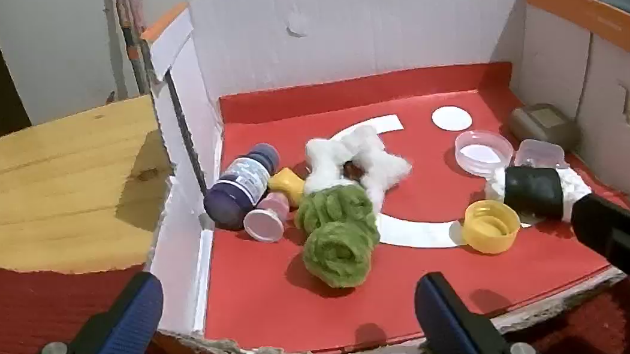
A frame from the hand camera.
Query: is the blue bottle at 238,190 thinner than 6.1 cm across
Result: Yes.
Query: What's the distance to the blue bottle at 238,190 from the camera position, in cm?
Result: 19.2 cm.
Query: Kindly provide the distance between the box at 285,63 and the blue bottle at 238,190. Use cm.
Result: 12.4 cm.
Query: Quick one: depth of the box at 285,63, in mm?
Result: 270 mm.
